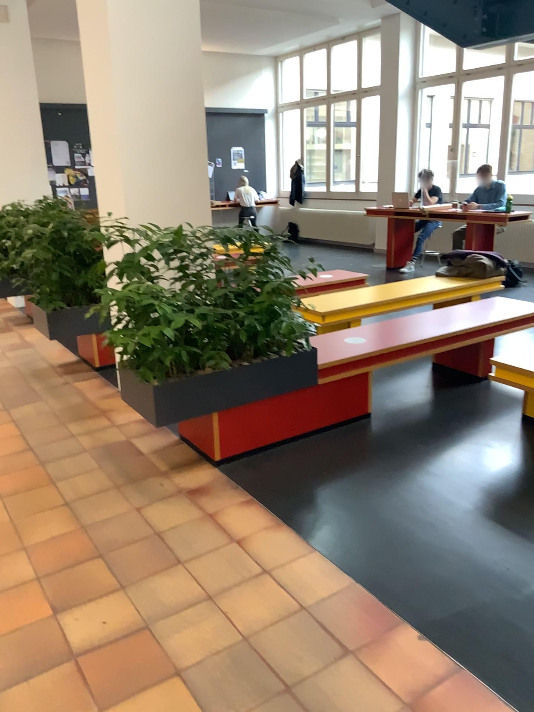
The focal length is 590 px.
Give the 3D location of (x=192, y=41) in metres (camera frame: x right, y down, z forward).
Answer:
(-0.45, -1.85, 3.57)

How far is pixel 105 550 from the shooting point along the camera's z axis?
2.45 metres

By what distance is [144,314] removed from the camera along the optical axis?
291cm

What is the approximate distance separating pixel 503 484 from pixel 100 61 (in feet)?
10.6

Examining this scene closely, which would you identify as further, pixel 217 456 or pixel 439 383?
pixel 439 383

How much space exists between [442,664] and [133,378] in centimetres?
181

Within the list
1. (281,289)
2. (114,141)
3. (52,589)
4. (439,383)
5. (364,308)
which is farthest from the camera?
(364,308)

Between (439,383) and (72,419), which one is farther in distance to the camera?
(439,383)

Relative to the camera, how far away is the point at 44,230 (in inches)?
175

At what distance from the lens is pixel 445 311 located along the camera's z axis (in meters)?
4.52

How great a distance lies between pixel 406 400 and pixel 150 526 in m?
1.99

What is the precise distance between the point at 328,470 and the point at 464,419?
3.52 feet

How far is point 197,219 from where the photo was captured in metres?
3.88

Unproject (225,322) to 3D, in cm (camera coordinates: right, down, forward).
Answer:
(-20, -13, 300)

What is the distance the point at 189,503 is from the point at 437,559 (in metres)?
1.13

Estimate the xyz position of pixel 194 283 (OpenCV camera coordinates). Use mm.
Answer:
(-363, -329, 3025)

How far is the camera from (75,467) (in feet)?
10.4

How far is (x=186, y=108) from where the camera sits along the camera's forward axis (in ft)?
11.9

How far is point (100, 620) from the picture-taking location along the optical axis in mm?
2070

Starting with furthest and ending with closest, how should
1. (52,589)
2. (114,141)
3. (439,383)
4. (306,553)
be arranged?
(439,383) > (114,141) > (306,553) > (52,589)

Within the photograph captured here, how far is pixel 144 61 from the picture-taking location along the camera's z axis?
135 inches

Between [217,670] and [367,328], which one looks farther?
[367,328]

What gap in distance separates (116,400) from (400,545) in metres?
2.23
